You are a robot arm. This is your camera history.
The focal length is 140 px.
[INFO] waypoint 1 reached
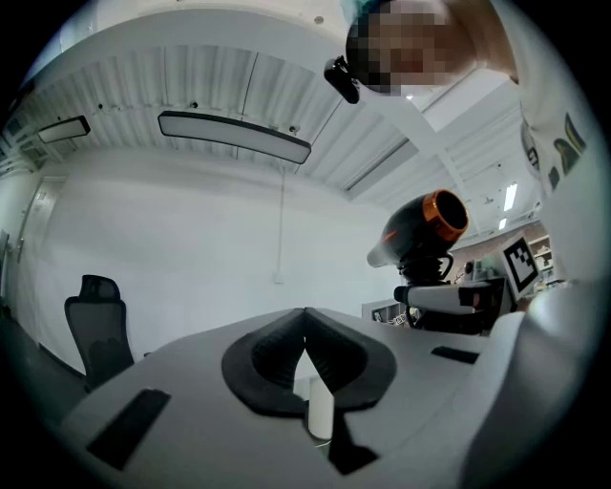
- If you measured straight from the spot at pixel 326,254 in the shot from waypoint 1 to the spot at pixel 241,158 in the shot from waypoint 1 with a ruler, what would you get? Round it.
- around 1.4 m
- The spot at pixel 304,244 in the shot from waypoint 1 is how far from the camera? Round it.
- around 1.4 m
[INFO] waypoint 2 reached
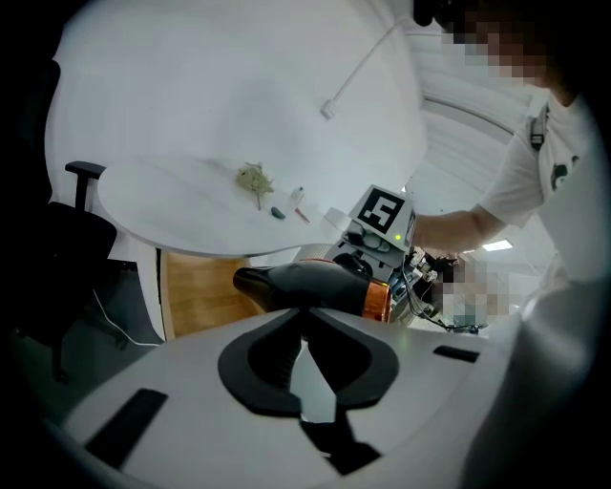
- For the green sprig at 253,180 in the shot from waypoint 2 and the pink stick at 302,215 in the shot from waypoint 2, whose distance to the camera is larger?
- the pink stick
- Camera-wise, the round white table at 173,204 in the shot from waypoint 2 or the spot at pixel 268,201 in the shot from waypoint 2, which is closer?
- the round white table at 173,204 in the shot from waypoint 2
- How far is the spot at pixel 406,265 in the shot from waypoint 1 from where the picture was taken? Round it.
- around 0.2 m
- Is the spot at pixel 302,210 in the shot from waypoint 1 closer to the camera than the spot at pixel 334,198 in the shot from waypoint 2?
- no
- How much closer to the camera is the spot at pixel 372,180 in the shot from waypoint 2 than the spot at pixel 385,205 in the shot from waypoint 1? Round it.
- 1.0 m
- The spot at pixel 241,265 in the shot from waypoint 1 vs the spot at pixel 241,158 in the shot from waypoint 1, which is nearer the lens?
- the spot at pixel 241,265 in the shot from waypoint 1
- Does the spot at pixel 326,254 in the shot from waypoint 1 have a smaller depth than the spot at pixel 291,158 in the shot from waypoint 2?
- no
